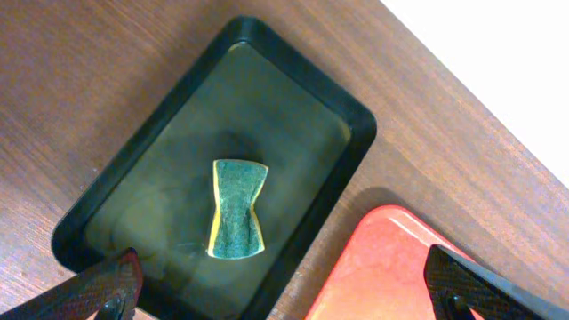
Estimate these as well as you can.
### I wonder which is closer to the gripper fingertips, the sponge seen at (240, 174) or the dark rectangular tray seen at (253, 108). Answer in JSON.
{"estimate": "sponge"}

